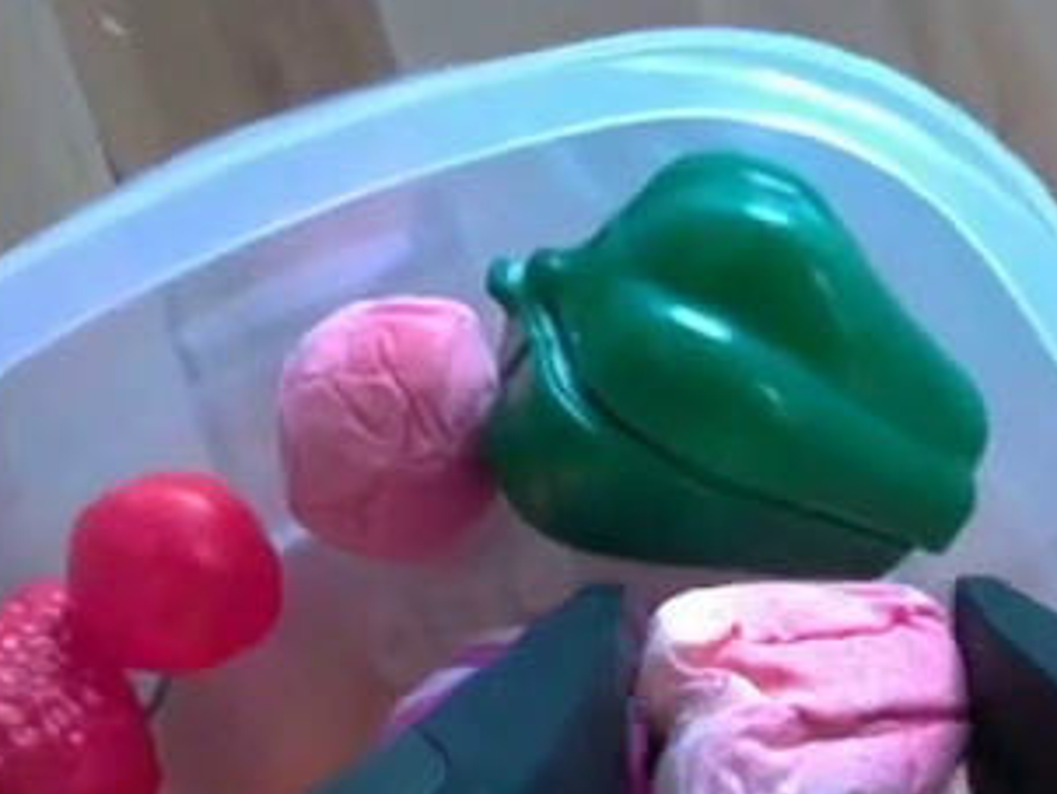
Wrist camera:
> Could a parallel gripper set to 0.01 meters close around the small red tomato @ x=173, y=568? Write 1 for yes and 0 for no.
0
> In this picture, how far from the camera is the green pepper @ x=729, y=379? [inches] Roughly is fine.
4 inches
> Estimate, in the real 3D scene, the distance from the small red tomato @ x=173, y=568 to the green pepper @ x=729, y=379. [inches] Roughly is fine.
3 inches
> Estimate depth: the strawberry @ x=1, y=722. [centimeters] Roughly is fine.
13 centimeters
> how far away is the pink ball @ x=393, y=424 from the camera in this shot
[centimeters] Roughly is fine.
13 centimeters
